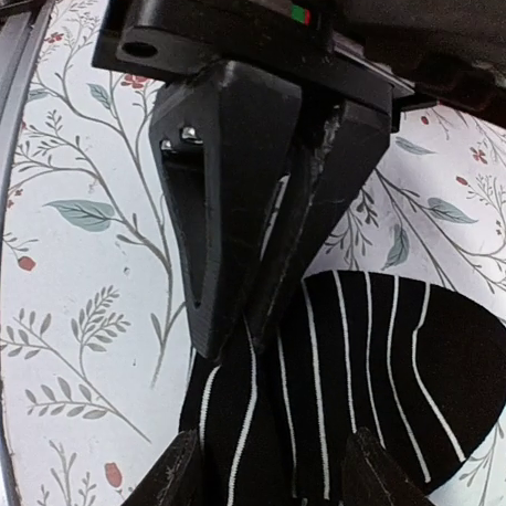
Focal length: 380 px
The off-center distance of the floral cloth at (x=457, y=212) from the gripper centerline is 0.099m right.
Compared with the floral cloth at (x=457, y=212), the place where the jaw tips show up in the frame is lower.
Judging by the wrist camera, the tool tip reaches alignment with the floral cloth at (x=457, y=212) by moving up.
